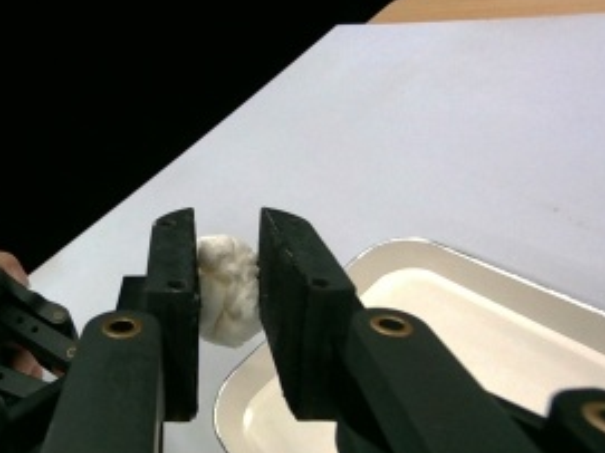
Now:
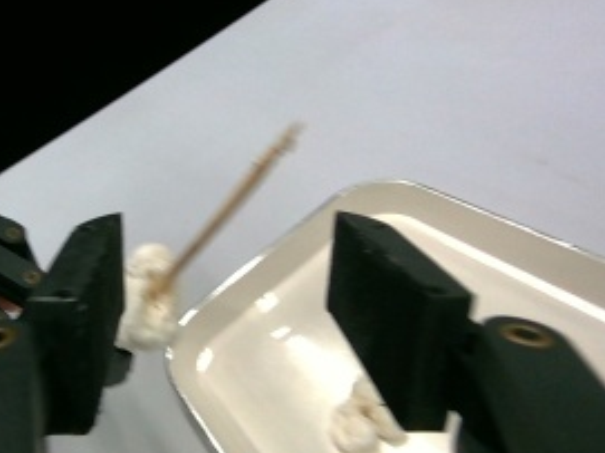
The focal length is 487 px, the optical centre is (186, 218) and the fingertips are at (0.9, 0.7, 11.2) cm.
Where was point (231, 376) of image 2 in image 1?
[270, 427]
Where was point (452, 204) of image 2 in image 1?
[462, 259]
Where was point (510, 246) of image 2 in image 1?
[525, 301]
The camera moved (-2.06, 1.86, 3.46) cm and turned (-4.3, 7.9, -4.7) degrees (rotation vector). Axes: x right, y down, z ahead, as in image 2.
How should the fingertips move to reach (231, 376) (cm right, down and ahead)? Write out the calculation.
In image 1: (270, 427)
Lens distortion: small
With the camera's turn undone = (270, 427) rotated by (4.3, -7.9, 4.7) degrees = (186, 386)
Parallax in x = 186 − 231 = -45 px
Pixels from centre = 186 − 186 = 0 px
Depth = (focal length × move right − pixels from centre × move ahead) ÷ parallax = (487 × (-2.06) − 0 × 3.46) ÷ (-45) = (-1003.22 − 0) ÷ (-45) = -1003.22 ÷ (-45) = 22.3 cm
Right of the camera = (x − centre x) × depth ÷ focal length = (231 − 186) × 22.3 ÷ 487 = 2.1 cm
Down from the camera = (y − centre y) × depth ÷ focal length = (376 − 218) × 22.3 ÷ 487 = 7.2 cm
Offset = (right, down, depth) − fingertips = (2.1, 7.2, 22.3) − (0.9, 0.7, 11.2) = (1.2, 6.5, 11.1) cm
Would closing now pinch that exact spot? no
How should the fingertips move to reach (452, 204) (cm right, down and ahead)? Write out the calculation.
In image 1: (462, 259)
Lens distortion: small
With the camera's turn undone = (462, 259) rotated by (4.3, -7.9, 4.7) degrees = (376, 239)
Parallax in x = 376 − 452 = -76 px
Pixels from centre = 376 − 186 = 190 px
Depth = (focal length × move right − pixels from centre × move ahead) ÷ parallax = (487 × (-2.06) − 190 × 3.46) ÷ (-76) = (-1003.22 − 657.4) ÷ (-76) = -1660.62 ÷ (-76) = 21.9 cm
Right of the camera = (x − centre x) × depth ÷ focal length = (452 − 186) × 21.9 ÷ 487 = 12.0 cm
Down from the camera = (y − centre y) × depth ÷ focal length = (204 − 218) × 21.9 ÷ 487 = -0.6 cm
Offset = (right, down, depth) − fingertips = (12.0, -0.6, 21.9) − (0.9, 0.7, 11.2) = (11.1, -1.3, 10.7) cm
Would closing now pinch that exact spot? no
